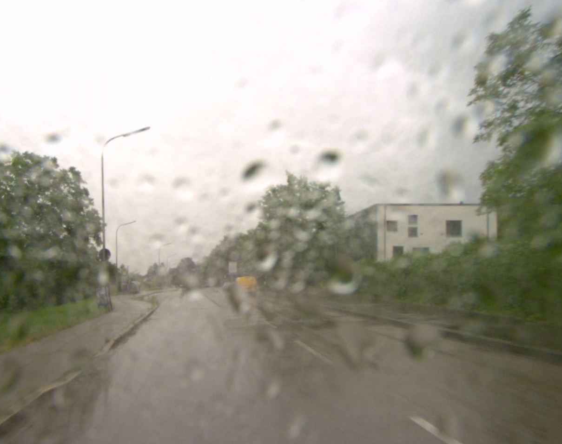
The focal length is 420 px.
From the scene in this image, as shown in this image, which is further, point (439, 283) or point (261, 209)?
point (261, 209)

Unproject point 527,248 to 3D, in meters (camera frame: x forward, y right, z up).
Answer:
(14.70, 7.25, -0.95)

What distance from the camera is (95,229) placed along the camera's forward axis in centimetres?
3394

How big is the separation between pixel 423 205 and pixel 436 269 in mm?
36647

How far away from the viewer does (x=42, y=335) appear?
983cm

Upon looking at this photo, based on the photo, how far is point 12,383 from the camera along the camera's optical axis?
5838 mm

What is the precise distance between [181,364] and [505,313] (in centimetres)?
1143

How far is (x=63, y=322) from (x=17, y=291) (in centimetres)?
685

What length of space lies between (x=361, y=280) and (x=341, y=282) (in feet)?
4.50

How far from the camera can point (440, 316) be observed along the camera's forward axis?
19.3 metres

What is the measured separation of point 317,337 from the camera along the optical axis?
12.3 meters

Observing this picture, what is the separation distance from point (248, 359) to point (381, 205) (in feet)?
156

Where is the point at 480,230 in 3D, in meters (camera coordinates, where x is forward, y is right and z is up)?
(56.41, 22.72, -1.55)

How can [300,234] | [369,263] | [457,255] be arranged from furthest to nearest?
[300,234] > [369,263] > [457,255]

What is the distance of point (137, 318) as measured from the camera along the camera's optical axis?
16.5m

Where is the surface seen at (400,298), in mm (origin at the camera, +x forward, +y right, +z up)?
(23923, 6089, -4200)

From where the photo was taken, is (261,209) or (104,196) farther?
(261,209)

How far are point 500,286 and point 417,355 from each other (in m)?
6.95

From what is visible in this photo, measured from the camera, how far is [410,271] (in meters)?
23.2

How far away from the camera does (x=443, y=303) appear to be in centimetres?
1893

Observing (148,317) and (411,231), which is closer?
(148,317)

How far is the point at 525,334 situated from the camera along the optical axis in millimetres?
12143

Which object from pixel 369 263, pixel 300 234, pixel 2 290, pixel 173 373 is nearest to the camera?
pixel 173 373
